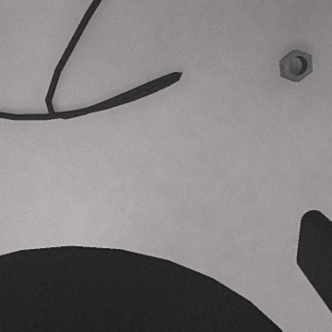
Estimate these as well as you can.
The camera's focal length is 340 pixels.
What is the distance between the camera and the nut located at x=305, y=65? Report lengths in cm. Approx. 19.8 centimetres
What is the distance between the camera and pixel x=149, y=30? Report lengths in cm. Approx. 19.9 centimetres
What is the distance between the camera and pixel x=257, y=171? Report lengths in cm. Approx. 21.9 centimetres
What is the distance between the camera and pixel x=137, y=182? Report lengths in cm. Approx. 22.1 centimetres
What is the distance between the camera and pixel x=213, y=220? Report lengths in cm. Approx. 22.7 centimetres
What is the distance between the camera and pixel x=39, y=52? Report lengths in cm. Approx. 20.2 centimetres
